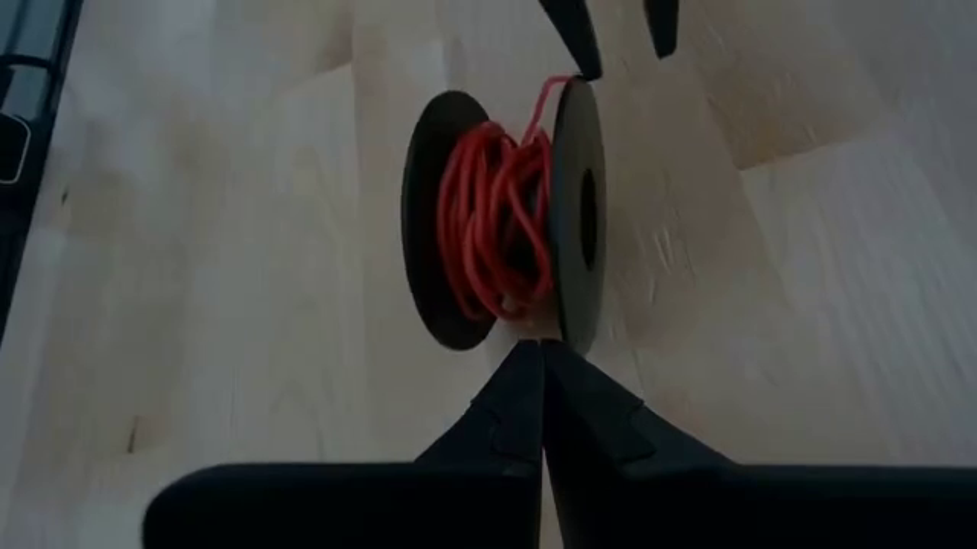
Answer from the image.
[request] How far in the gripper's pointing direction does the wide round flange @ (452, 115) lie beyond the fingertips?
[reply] 3.4 centimetres
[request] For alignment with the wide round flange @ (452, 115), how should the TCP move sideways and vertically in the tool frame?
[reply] 2.1 centimetres to the left and 5.0 centimetres up
